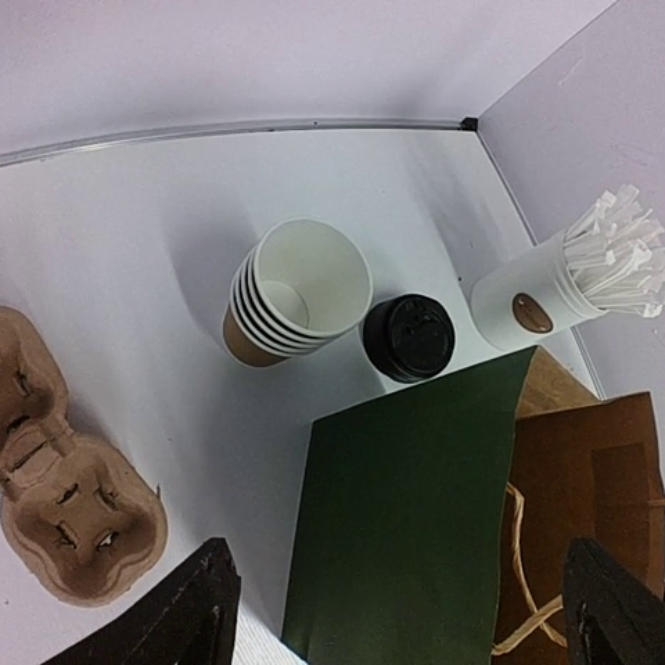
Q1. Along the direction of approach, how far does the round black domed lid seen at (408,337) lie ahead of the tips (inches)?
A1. Estimated 14.0 inches.

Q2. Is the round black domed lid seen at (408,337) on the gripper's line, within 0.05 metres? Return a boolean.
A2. False

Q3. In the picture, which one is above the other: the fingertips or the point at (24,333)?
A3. In the picture, the point at (24,333) is above the fingertips.

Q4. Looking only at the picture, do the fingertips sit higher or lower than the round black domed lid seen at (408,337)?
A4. The fingertips are lower in the picture.

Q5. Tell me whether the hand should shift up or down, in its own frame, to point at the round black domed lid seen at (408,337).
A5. You'd move down.

